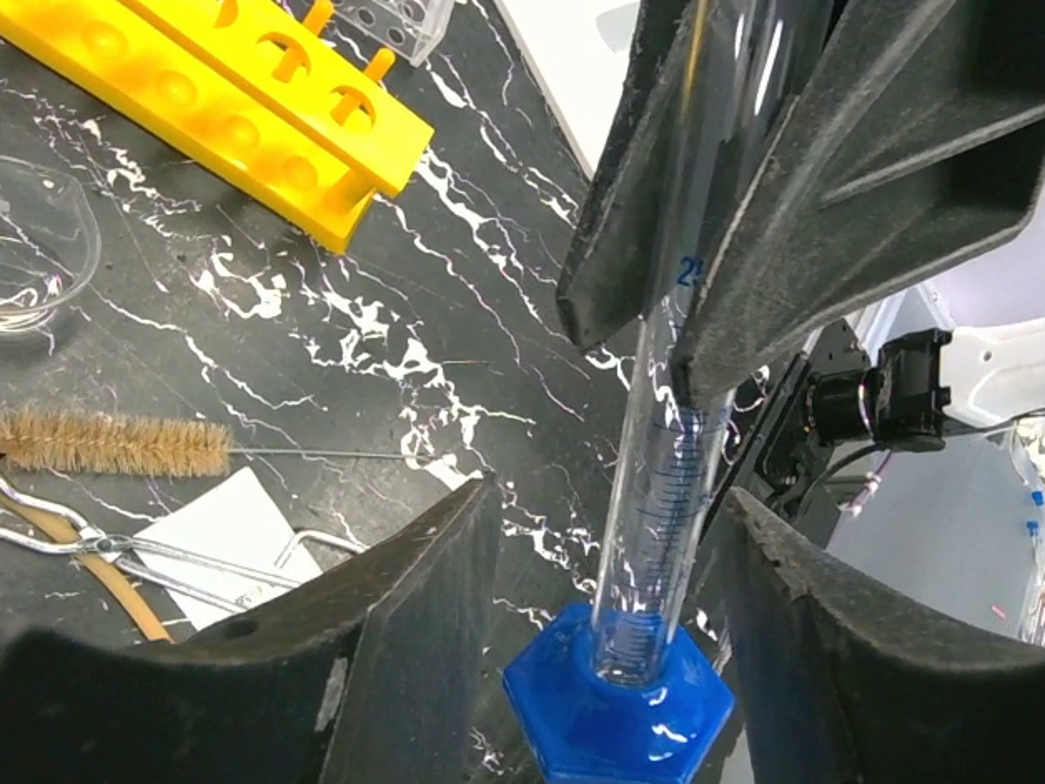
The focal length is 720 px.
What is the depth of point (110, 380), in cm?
31.9
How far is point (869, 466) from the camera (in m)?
0.701
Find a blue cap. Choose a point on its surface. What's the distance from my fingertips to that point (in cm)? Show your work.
Where the fingertips would meet: at (602, 492), depth ≈ 14.9 cm
Blue cap: at (619, 739), depth ≈ 16.2 cm
Ahead = object depth - fingertip depth = 16.2 - 14.9 = 1.3 cm
Right of the fingertips ≈ 0.4 cm
Down from the fingertips ≈ 5.8 cm
Total distance = √(ahead² + right² + down²) = √(1.3² + 0.4² + 5.8²) = 6.0 cm
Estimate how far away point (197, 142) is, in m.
0.342
